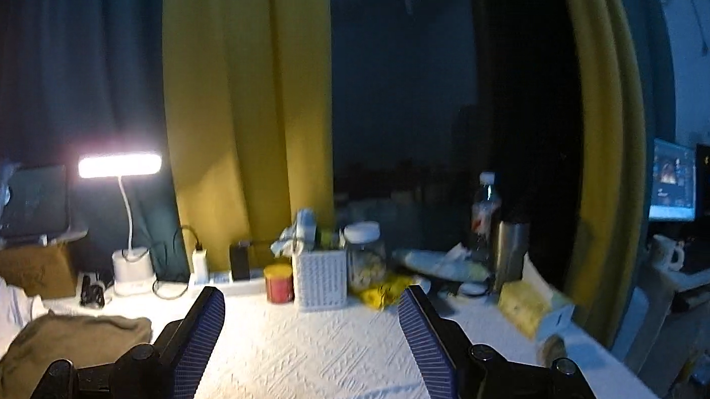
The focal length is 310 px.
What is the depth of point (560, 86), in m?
0.665
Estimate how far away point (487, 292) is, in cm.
51.1
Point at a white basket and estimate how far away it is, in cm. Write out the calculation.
Location: (319, 272)
Opposite edges: (293, 282), (346, 278)
Apparent span = √((346 - 293)² + (282 - 278)²) = 53 px
True span ≈ 9.3 cm
Distance = focal length · true span / apparent span = 310 · 9.3 / 53 = 54.4 cm
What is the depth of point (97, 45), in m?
0.437
